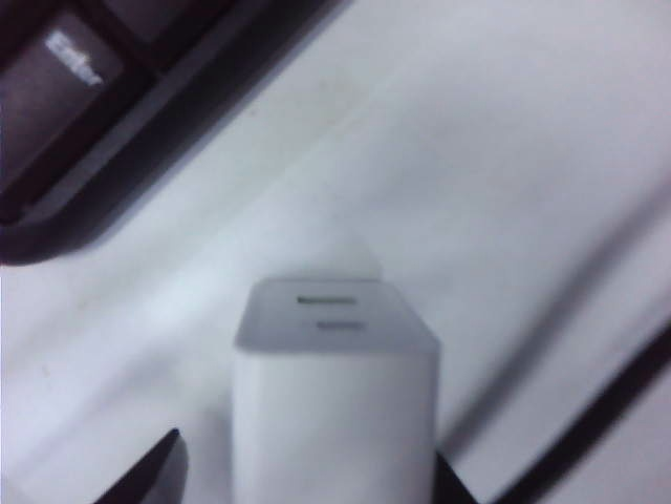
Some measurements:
Looking at this photo, what's the depth of the spot at pixel (469, 232)?
11.8 cm.
What's the length of the vector from the spot at pixel (24, 273) to the spot at pixel (62, 438)?
4.1 cm.
How far does the spot at pixel (418, 269) lie from the point of view of this shot?
11.8 cm.
